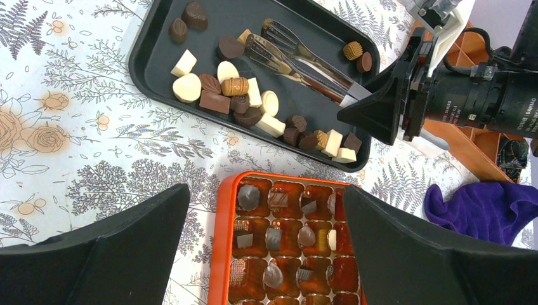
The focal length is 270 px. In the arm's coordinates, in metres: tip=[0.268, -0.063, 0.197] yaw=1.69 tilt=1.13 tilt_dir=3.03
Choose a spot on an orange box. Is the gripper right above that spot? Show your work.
Orange box: pixel (224, 219)
Where the gripper would land: (197, 201)
Error right in the image: about 0.022 m
Error up in the image: about -0.020 m
Image right, in the arm's axes = (cos(yaw), sin(yaw)) = (cos(1.69), sin(1.69)) = (-0.119, 0.993)
Image up, in the arm's axes = (-sin(yaw), cos(yaw)) = (-0.993, -0.119)
Move = error right * image right + error up * image up = 0.022 * (-0.119, 0.993) + (-0.020) * (-0.993, -0.119) = (0.017, 0.024) m
Goal = tip + move = (0.268, -0.063) + (0.017, 0.024) = (0.285, -0.039) m
Distance to move = sqrt(0.017^2 + 0.024^2) = 0.029 m
Lined up (within 0.02 m)? 0.029 >= 0.02, so no
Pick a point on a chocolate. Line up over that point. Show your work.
Chocolate: pixel (178, 27)
Where the gripper would land: (197, 201)
Error right in the image: about -0.038 m
Error up in the image: about 0.206 m
Image right, in the arm's axes = (cos(yaw), sin(yaw)) = (cos(1.69), sin(1.69)) = (-0.119, 0.993)
Image up, in the arm's axes = (-sin(yaw), cos(yaw)) = (-0.993, -0.119)
Move = error right * image right + error up * image up = -0.038 * (-0.119, 0.993) + 0.206 * (-0.993, -0.119) = (-0.200, -0.062) m
Goal = tip + move = (0.268, -0.063) + (-0.200, -0.062) = (0.068, -0.125) m
Distance to move = sqrt((-0.200)^2 + (-0.062)^2) = 0.209 m
Lined up before moving (within 0.02 m)? 0.209 >= 0.02, so no
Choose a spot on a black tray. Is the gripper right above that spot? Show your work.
Black tray: pixel (321, 30)
Where the gripper would land: (197, 201)
Error right in the image: about 0.184 m
Error up in the image: about 0.279 m
Image right, in the arm's axes = (cos(yaw), sin(yaw)) = (cos(1.69), sin(1.69)) = (-0.119, 0.993)
Image up, in the arm's axes = (-sin(yaw), cos(yaw)) = (-0.993, -0.119)
Move = error right * image right + error up * image up = 0.184 * (-0.119, 0.993) + 0.279 * (-0.993, -0.119) = (-0.299, 0.150) m
Goal = tip + move = (0.268, -0.063) + (-0.299, 0.150) = (-0.031, 0.087) m
Distance to move = sqrt((-0.299)^2 + 0.150^2) = 0.335 m
Lined up (within 0.02 m)? 0.335 >= 0.02, so no
